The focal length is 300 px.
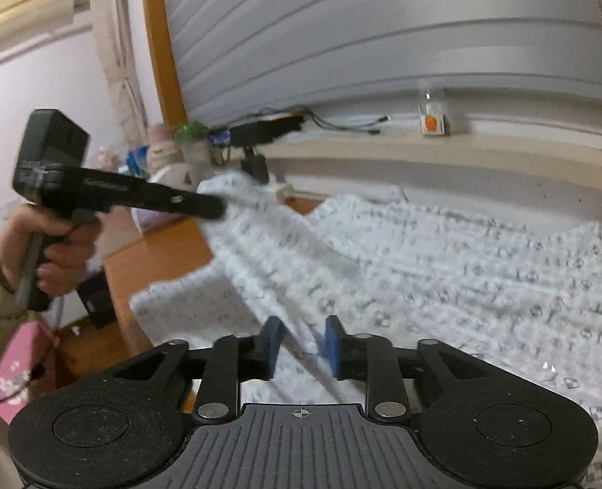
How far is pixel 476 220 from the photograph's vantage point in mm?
335

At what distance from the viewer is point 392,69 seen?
0.435 m

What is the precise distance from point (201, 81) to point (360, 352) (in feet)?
3.659

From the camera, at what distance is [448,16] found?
1.027 feet

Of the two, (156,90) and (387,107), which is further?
(156,90)

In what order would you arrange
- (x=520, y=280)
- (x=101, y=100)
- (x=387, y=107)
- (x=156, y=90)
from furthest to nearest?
(x=101, y=100) > (x=156, y=90) > (x=387, y=107) > (x=520, y=280)

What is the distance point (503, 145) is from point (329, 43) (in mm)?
394

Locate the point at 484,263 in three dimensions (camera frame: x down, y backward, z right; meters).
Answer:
(0.018, -0.259, 0.181)

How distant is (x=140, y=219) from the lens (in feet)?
1.943

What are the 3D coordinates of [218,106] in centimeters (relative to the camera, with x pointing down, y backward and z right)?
(-46.4, -90.8, -27.7)

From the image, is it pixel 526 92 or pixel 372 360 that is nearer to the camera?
pixel 372 360

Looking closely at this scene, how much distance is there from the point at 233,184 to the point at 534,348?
0.912 feet

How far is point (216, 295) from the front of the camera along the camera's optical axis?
326 mm

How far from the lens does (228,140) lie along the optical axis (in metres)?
0.748

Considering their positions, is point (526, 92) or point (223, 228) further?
point (526, 92)

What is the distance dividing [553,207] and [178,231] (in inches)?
25.37

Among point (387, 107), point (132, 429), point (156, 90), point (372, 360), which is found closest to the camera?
point (132, 429)

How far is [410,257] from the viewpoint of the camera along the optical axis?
0.306m

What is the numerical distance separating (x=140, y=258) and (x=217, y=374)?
505mm

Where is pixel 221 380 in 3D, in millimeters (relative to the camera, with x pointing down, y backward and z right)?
(34, -69, -20)

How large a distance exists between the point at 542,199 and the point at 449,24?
287 mm

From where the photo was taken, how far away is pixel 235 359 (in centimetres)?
8.0

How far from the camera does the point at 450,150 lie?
32.7 centimetres
